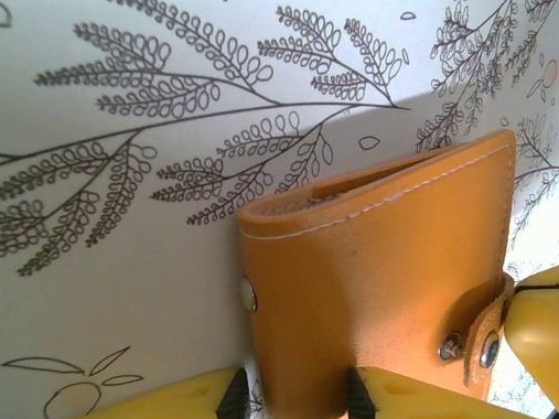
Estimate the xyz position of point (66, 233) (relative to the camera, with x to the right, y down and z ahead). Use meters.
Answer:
(-0.031, 0.003, 0.062)

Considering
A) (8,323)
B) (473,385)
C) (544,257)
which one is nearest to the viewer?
(8,323)

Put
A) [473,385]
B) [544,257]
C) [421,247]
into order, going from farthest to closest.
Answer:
[544,257] > [473,385] > [421,247]

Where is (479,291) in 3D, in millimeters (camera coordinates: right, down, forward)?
(52, 21, 109)

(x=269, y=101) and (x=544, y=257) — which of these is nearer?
(x=269, y=101)

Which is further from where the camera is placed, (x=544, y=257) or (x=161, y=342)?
(x=544, y=257)

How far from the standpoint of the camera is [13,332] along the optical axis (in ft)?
0.201

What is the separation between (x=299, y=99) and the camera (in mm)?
81

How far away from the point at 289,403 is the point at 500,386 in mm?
166

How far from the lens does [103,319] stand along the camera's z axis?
2.72 inches

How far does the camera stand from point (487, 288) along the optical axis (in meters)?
0.111

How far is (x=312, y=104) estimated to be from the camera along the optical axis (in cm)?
8.3

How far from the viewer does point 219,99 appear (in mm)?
71

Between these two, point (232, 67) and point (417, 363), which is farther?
point (417, 363)

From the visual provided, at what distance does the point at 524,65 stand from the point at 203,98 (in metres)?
0.107

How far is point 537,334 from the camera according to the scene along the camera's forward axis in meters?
0.102

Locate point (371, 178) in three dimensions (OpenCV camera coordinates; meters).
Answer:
(0.020, -0.007, 0.092)

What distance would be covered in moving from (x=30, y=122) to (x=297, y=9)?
46 millimetres

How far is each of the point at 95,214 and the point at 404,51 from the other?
72 mm

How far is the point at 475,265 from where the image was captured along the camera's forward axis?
104mm

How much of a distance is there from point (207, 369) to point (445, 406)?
4.5 cm

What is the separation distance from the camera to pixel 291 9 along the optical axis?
0.074 m

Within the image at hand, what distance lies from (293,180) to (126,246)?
0.034 m
